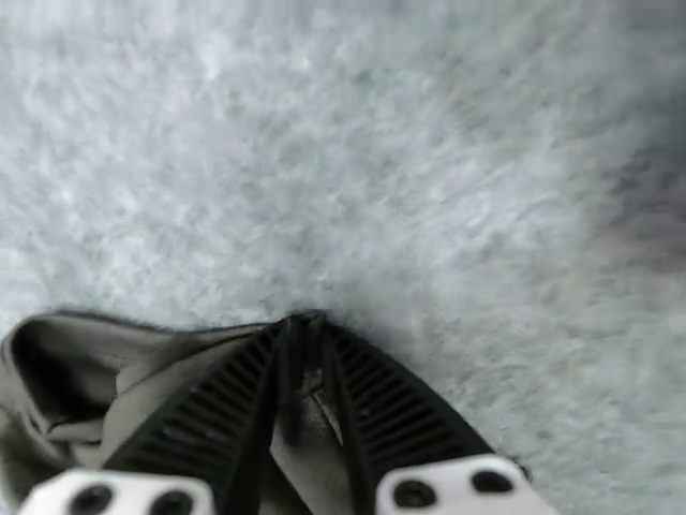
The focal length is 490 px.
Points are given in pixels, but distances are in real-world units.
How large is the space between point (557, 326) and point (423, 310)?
0.031 meters

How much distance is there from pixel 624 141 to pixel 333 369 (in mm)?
75

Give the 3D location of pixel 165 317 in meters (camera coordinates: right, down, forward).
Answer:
(-0.044, 0.017, 0.130)

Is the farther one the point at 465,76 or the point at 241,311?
the point at 241,311

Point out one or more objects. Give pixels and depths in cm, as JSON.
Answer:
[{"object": "olive shirt", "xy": [64, 370], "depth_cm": 13.9}]

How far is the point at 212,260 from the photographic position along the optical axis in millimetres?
119

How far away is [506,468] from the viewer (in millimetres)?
77

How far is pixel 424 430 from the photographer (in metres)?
0.089

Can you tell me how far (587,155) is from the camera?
0.093 meters

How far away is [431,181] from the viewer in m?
0.100

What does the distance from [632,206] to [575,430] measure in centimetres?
6.6

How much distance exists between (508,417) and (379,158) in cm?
8.2

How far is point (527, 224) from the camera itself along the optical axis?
103 mm

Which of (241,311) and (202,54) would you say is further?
(241,311)

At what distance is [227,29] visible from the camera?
0.294ft

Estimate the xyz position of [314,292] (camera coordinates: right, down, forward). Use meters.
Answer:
(-0.004, 0.010, 0.120)

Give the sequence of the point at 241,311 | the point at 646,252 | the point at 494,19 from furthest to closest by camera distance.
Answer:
the point at 241,311, the point at 646,252, the point at 494,19

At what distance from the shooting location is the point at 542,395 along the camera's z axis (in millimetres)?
127
